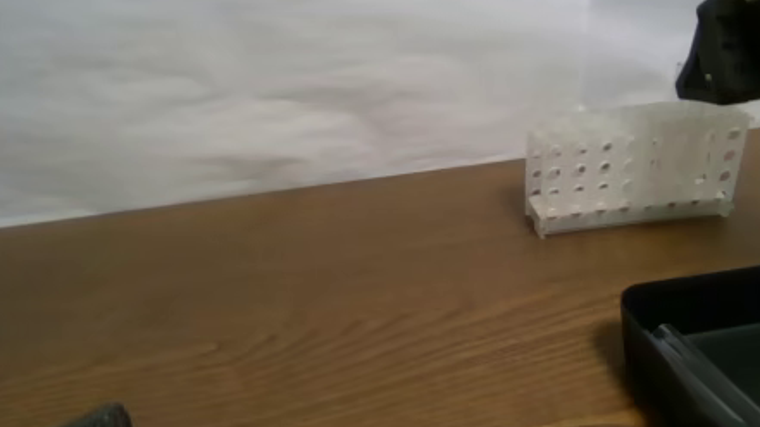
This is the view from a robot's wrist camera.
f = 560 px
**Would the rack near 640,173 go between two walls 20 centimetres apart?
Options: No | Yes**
Yes

